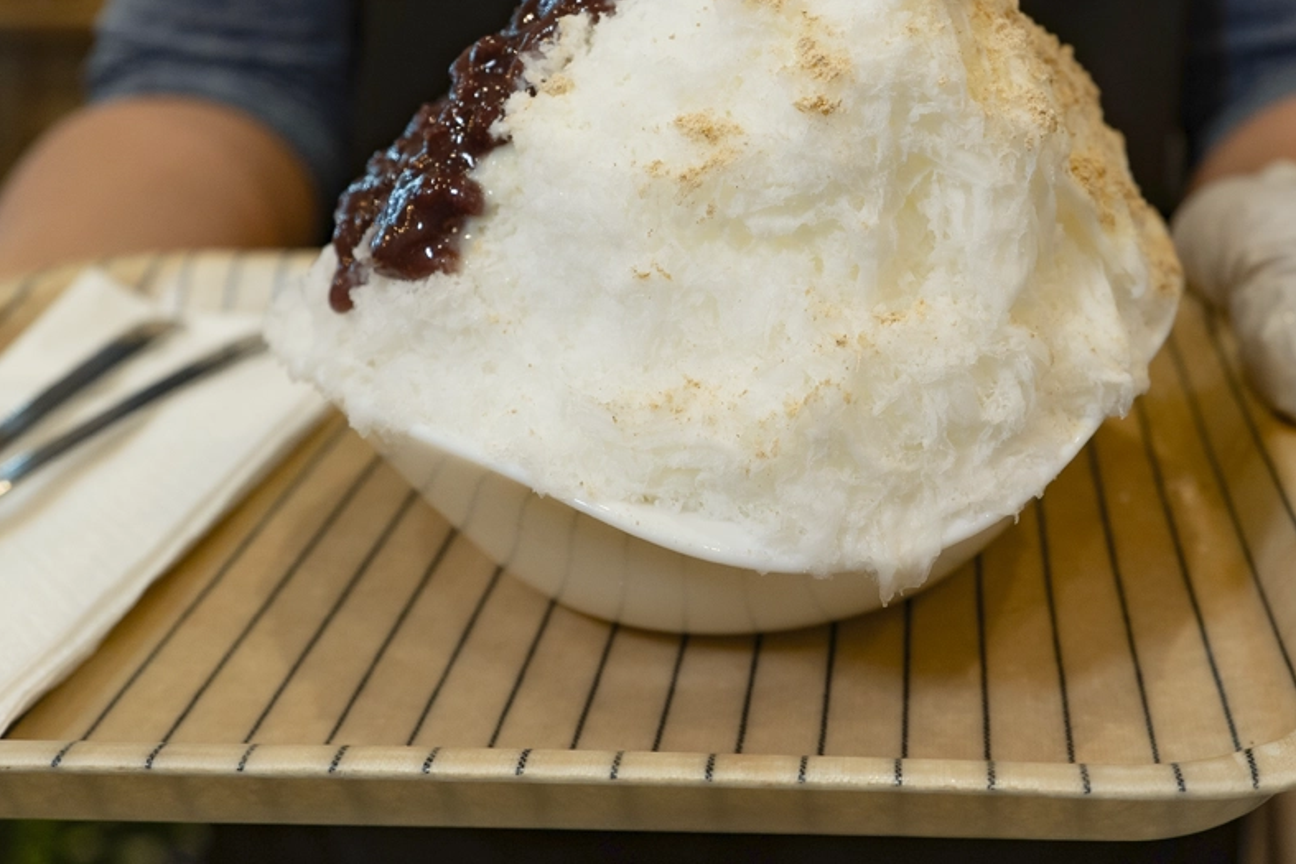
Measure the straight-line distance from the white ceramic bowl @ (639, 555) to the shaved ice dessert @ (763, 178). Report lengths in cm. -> Around 8.0 centimeters
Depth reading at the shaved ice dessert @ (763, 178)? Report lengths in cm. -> Around 39.3 centimeters
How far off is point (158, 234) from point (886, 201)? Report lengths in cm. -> Around 33.8 centimeters
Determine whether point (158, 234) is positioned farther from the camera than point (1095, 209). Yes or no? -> Yes
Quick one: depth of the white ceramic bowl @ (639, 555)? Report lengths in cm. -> Around 40.1 centimeters
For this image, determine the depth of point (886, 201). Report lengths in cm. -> Around 39.9 centimeters
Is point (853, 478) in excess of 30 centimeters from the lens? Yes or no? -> Yes
